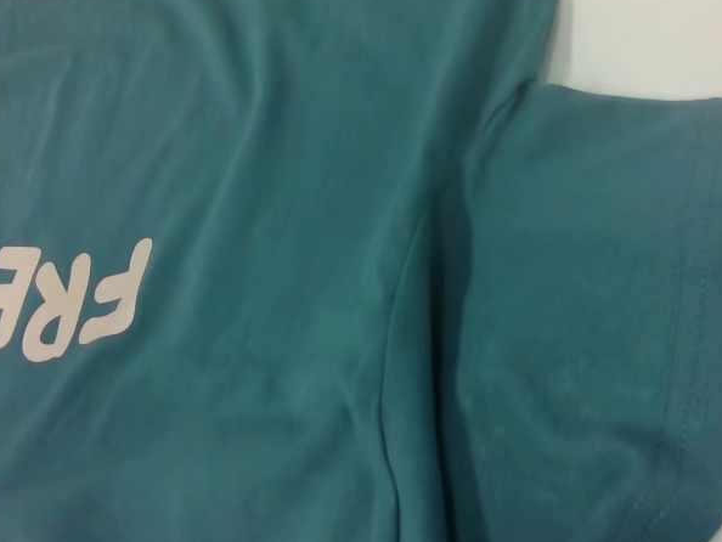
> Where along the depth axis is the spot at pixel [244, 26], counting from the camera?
The spot at pixel [244, 26] has a depth from the camera of 35.5 cm.
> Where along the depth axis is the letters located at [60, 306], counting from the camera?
The letters located at [60, 306] has a depth from the camera of 33.3 cm.
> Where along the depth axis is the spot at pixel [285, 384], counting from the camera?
The spot at pixel [285, 384] has a depth from the camera of 25.4 cm.
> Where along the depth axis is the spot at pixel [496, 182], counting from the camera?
The spot at pixel [496, 182] has a depth from the camera of 25.1 cm.
